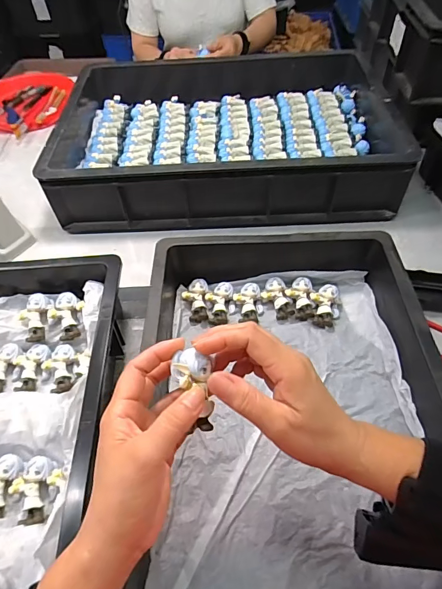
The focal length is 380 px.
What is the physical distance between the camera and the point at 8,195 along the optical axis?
698 mm

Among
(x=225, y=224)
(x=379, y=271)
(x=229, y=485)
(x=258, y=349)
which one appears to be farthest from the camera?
(x=225, y=224)

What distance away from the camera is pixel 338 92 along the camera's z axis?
2.535ft

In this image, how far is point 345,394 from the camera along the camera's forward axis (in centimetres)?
45.5

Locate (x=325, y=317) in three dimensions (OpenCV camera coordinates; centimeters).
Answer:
(14.0, 3.1, 51.2)

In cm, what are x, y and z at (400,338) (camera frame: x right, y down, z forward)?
(20.6, 5.1, 43.9)

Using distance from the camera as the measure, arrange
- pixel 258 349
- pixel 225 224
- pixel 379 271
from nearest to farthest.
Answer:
pixel 258 349 → pixel 379 271 → pixel 225 224

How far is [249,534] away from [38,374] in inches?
11.87

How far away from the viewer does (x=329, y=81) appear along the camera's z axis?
80.7cm

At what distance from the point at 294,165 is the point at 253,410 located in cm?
40.9

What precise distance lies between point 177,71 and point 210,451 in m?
0.774

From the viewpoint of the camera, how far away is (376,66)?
892mm

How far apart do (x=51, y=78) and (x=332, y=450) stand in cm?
109.8

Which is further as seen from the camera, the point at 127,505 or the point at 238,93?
the point at 238,93

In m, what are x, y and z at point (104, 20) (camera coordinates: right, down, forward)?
(-0.580, -1.361, 1.904)

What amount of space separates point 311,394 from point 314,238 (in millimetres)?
290

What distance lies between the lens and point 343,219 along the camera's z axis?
64.0 cm

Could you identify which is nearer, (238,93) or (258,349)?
(258,349)

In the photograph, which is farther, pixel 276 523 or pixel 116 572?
pixel 276 523

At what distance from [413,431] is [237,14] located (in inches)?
43.98

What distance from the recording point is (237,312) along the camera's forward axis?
0.527 m

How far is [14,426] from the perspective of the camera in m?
0.413

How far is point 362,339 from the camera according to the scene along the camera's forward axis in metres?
0.501
